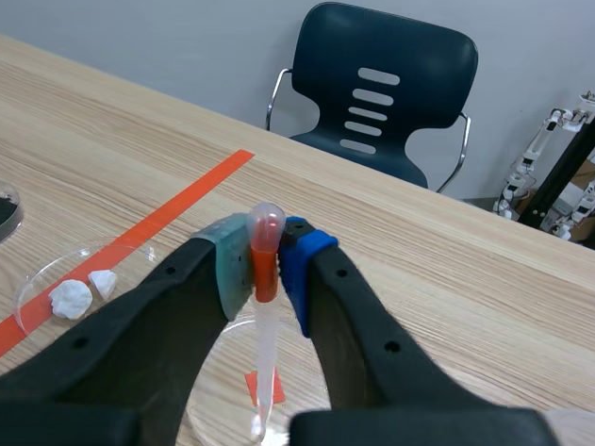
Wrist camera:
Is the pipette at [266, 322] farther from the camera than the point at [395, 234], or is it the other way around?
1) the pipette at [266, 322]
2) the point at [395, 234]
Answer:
2)
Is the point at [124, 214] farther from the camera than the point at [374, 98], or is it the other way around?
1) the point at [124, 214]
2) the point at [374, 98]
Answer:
2)
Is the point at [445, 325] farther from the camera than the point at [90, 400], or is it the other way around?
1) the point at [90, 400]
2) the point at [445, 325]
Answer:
2)
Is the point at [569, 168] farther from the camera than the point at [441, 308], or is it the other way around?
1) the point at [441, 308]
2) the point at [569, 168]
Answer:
2)
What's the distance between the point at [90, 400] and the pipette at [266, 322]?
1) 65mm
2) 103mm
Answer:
1)
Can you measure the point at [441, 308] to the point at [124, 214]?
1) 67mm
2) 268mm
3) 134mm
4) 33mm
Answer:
2)
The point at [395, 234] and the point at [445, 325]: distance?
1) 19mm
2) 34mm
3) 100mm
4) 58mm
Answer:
3)
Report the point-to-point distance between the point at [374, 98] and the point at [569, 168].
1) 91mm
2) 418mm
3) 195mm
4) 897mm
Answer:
4)
